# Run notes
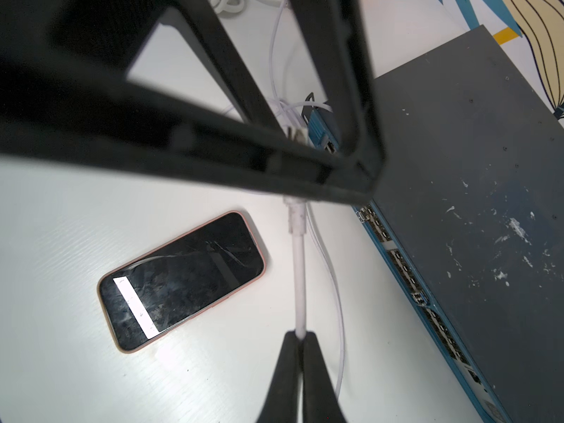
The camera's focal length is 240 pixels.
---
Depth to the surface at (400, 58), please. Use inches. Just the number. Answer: 13
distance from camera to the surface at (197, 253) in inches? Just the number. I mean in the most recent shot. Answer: 10
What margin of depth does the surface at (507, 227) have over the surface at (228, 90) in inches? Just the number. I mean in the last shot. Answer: 6
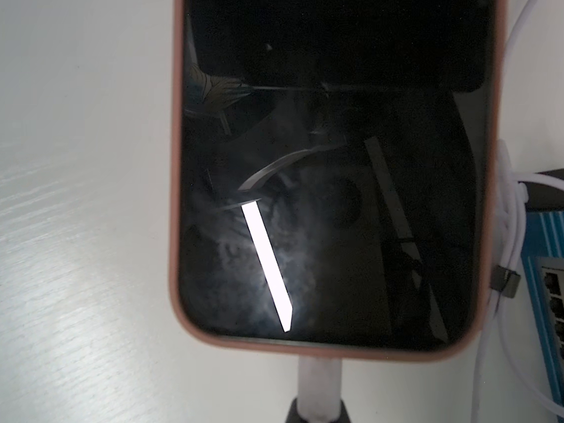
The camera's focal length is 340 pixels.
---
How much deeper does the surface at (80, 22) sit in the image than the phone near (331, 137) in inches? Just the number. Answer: 4
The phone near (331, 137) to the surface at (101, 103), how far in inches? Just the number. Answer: 5
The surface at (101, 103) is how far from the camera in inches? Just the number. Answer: 6
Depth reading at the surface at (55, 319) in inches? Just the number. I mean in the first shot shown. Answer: 9
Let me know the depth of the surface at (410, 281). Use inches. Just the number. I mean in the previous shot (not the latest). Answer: 10
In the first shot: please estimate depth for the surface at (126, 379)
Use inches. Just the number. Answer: 9
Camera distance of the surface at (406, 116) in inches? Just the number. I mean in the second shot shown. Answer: 3
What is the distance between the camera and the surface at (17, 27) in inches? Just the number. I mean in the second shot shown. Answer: 6
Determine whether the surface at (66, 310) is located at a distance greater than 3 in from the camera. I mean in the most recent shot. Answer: Yes
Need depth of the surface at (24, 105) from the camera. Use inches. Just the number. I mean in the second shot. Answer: 6
